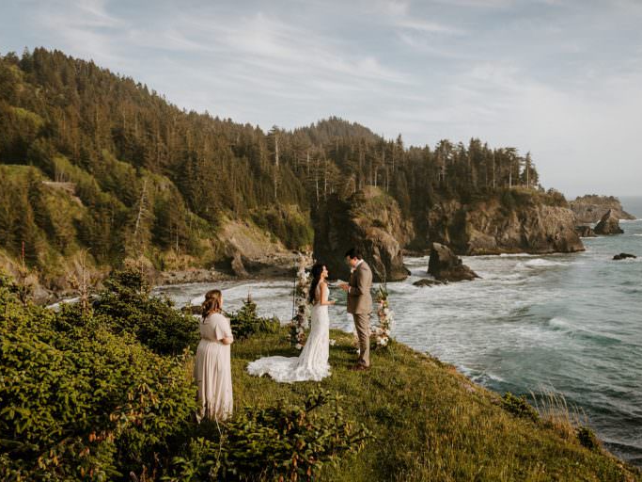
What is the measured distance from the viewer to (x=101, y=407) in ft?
16.0

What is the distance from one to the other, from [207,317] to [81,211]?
220 feet

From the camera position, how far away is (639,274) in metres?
50.6

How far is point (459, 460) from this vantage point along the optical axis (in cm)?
674

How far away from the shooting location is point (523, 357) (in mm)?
22181

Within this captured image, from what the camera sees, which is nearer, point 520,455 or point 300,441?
point 300,441

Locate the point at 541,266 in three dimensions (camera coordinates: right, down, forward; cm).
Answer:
(3491, 411, 6204)

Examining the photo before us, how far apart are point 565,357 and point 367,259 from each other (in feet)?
107

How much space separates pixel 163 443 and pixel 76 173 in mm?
79780

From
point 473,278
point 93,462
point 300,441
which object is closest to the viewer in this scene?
point 93,462

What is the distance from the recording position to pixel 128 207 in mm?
68162

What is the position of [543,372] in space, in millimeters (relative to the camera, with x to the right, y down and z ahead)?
(11333, 6693, 19971)

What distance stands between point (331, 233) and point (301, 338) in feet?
152

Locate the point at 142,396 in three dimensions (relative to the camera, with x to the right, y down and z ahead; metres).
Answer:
(-2.25, 1.96, 4.71)

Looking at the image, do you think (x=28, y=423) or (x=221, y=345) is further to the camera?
(x=221, y=345)

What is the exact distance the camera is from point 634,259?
64.5 metres

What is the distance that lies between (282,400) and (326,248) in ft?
176

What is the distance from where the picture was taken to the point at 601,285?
44.7 metres

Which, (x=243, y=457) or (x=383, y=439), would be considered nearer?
(x=243, y=457)

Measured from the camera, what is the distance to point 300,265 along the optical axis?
1328 centimetres

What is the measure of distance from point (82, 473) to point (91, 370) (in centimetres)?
147

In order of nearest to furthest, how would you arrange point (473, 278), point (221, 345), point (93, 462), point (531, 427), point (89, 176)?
point (93, 462)
point (221, 345)
point (531, 427)
point (473, 278)
point (89, 176)

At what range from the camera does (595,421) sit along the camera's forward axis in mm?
15153
